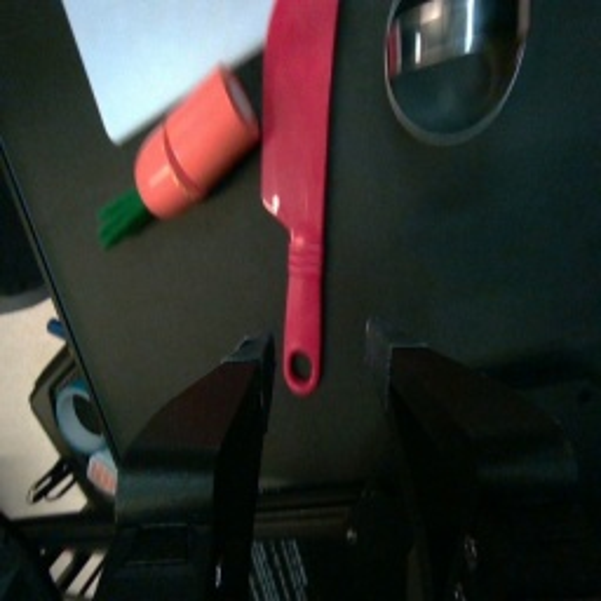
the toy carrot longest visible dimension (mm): 122
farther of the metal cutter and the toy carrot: toy carrot
